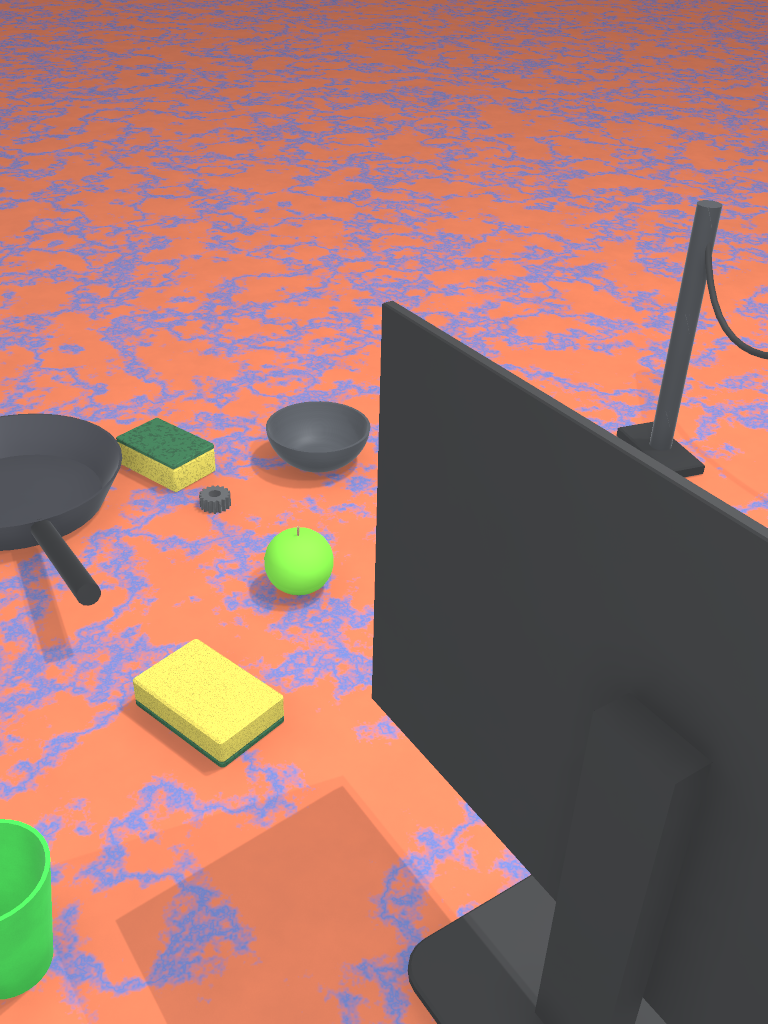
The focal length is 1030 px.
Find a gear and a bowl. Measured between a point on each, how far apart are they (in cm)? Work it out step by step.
Gear: at (215, 499), depth ≈ 114.0 cm
Bowl: at (318, 435), depth ≈ 127.2 cm
Offset across the image ≈ 13.3 cm
Depth offset = 127.2 - 114.0 = 13.2 cm
Straight-line distance = √(offset across the image² + depth offset²) = √(13.3² + 13.2²) = 18.7 cm
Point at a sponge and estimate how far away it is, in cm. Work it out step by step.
Pixel: (209, 702)
Edge pixels: (180, 737), (235, 664)
Apparent size = √((235 - 180)² + (737 - 664)²) = 91 px
True size ≈ 7.8 cm
Depth = focal length × true size / apparent size = 1030 × 7.8 / 91 = 88.3 cm
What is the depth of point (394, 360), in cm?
62.6
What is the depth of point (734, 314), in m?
1.649
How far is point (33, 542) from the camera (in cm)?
107.9
